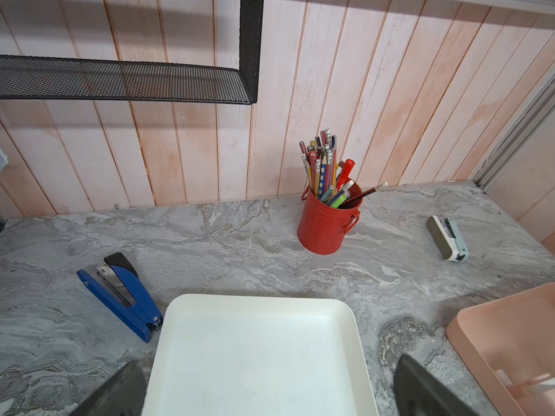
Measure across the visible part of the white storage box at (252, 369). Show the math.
Actual size ≈ 27.1 cm
Endpoints: (152, 369), (366, 369)
Apparent size = 366 - 152 = 214 px
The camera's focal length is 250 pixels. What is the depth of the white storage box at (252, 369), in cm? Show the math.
Distance = focal length · actual size / apparent size = 250 · 27.1 / 214 = 31.7 cm
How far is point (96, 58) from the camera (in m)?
0.364
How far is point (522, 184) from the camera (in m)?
0.649
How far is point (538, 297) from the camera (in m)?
0.470
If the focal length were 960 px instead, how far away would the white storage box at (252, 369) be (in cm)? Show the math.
Distance = focal length · actual size / apparent size = 960 · 27.1 / 214 = 121.6 cm
